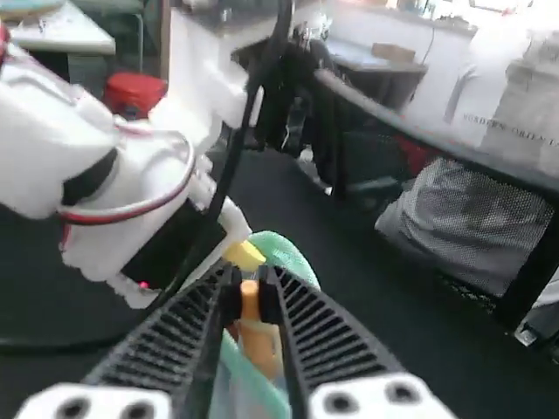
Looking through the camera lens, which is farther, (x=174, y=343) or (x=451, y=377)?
(x=451, y=377)

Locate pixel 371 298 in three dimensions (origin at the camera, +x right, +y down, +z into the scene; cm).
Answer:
(11.6, 11.2, 47.6)

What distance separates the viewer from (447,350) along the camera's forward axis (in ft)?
1.418

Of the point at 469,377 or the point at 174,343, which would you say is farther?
the point at 469,377

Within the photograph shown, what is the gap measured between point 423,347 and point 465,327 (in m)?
0.074

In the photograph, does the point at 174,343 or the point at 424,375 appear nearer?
the point at 174,343

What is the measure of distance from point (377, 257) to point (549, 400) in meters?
0.238

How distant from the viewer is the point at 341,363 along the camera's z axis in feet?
0.283

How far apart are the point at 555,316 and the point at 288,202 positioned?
46.3cm

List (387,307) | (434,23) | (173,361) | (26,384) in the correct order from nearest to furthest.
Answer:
1. (173,361)
2. (26,384)
3. (387,307)
4. (434,23)

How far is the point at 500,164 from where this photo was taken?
1.697 feet

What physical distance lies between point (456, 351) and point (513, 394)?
0.064 meters

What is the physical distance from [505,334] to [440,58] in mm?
2103

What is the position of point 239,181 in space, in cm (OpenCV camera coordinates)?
(-5.6, -3.8, 64.1)

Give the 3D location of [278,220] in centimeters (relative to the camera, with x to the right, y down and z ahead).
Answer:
(0.5, 2.3, 57.4)

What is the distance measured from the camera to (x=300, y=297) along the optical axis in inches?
4.46

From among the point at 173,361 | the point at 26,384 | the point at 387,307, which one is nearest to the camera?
the point at 173,361

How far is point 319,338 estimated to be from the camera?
93 millimetres

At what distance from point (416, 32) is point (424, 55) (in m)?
0.135

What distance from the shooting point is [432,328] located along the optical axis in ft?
1.491

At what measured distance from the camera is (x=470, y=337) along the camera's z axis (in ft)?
1.494

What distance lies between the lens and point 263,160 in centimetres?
72.3

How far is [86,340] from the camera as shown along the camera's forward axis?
0.361 meters
